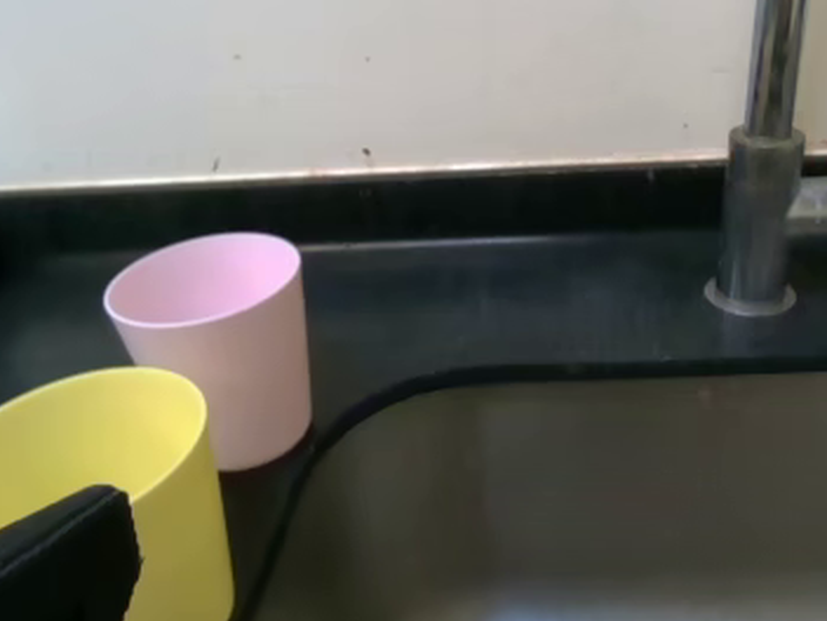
Input: How far should I advance the hand so its fingertips are level with the pink cup at (224,290), in m? Format: JSON
Output: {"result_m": 0.22}
Input: How far should I advance the hand so its fingertips are level with the yellow cup at (104,426), in m? Format: JSON
Output: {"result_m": 0.13}
Input: How far should you strafe to line up with the yellow cup at (104,426), in m? Format: JSON Positive means right.
Output: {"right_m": -0.14}
Input: Give the lateral move that would center the gripper on the pink cup at (224,290). I need it in m. Format: JSON Count right as positive.
Output: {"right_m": -0.13}
